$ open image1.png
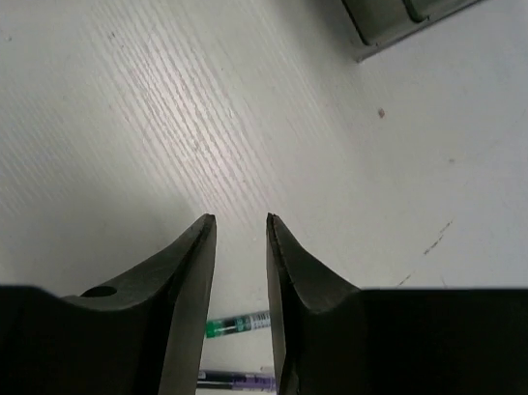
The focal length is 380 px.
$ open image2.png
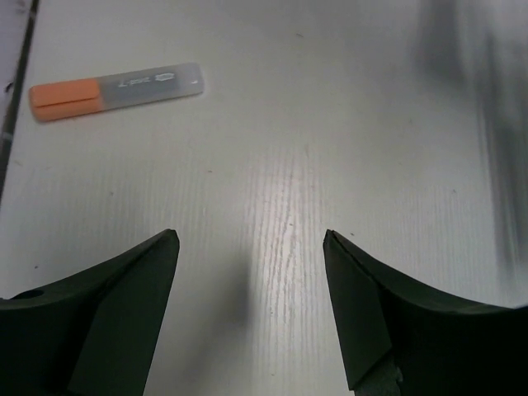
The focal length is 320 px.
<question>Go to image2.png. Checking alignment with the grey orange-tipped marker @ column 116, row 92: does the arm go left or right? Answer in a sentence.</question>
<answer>Relative to the end effector, the grey orange-tipped marker @ column 116, row 92 falls on the left.</answer>
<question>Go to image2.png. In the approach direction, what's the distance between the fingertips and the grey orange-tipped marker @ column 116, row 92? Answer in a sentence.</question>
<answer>Only counting the approach direction, the grey orange-tipped marker @ column 116, row 92 is forward of the fingertip plane by 12.6 centimetres.</answer>
